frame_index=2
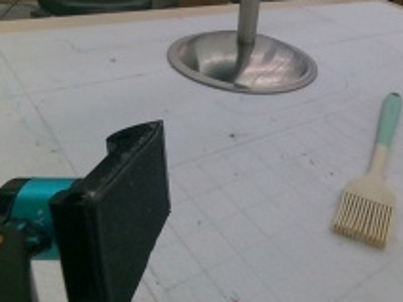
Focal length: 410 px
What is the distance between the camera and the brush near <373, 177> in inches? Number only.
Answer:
10.1
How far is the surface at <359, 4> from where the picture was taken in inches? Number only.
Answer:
25.2
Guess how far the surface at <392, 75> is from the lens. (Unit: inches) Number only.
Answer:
16.2
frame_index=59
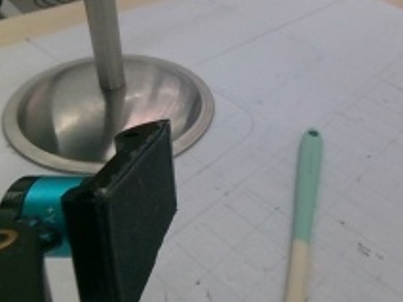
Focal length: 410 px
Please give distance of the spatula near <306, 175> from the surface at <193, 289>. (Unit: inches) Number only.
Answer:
4.2
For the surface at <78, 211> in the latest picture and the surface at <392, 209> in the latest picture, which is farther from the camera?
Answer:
surface at <392, 209> in the latest picture
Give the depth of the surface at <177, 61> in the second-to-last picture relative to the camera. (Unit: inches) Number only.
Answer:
15.3
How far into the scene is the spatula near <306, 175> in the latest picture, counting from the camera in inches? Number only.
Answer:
10.6
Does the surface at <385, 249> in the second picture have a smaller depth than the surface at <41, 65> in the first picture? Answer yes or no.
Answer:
yes
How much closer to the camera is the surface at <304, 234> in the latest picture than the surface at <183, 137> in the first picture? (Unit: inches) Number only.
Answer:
2.2
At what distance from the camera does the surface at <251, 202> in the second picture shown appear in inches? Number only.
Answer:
10.2
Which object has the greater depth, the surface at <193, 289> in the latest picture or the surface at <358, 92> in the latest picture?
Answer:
surface at <358, 92> in the latest picture
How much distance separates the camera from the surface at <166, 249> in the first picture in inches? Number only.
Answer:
8.4
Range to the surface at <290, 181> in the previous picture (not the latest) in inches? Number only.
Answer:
10.2
